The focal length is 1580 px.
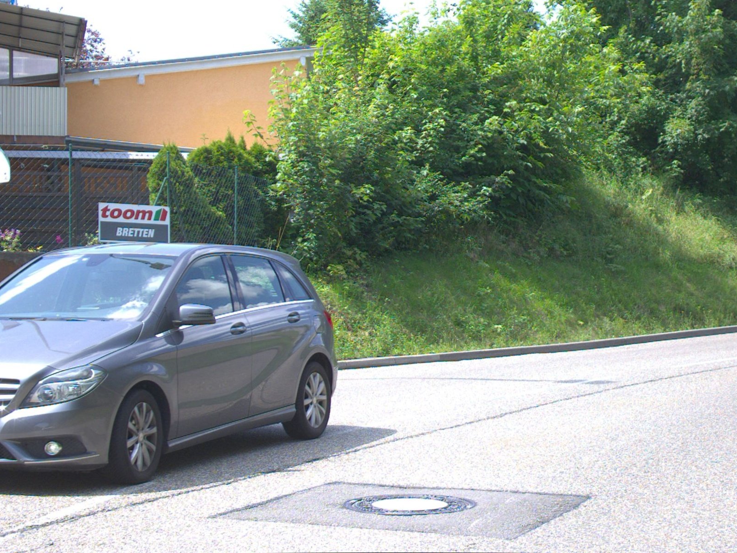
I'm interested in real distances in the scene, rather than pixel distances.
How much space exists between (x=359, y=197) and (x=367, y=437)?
11254 millimetres

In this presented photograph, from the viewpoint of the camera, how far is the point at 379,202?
2317cm

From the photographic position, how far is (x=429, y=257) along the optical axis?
25625mm

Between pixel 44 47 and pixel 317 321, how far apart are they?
22.9 metres

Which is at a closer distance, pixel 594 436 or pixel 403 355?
pixel 594 436

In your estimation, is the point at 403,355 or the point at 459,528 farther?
the point at 403,355

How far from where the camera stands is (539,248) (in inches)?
1120

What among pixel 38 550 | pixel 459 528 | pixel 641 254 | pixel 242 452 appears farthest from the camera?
pixel 641 254

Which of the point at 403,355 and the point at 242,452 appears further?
the point at 403,355

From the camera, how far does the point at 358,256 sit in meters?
24.3

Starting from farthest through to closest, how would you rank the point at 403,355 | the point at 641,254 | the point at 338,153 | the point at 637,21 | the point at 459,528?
the point at 637,21 → the point at 641,254 → the point at 338,153 → the point at 403,355 → the point at 459,528

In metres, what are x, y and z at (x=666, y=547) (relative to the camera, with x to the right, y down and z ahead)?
(1.51, 1.36, 7.98)

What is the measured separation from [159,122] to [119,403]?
24.5 m

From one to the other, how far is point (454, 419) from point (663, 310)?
15689mm

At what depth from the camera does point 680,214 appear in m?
33.9

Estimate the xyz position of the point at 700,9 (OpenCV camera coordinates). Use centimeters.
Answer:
(750, -599, 3551)

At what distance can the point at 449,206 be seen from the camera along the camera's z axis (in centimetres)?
2589

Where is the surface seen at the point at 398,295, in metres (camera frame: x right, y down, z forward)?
(0.45, 0.28, 23.67)

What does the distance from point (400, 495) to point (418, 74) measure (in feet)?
62.0

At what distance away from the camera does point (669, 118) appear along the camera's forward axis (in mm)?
35946

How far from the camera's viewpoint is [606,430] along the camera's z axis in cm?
1304

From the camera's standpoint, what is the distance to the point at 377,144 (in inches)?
989

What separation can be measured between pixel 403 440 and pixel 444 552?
482 centimetres
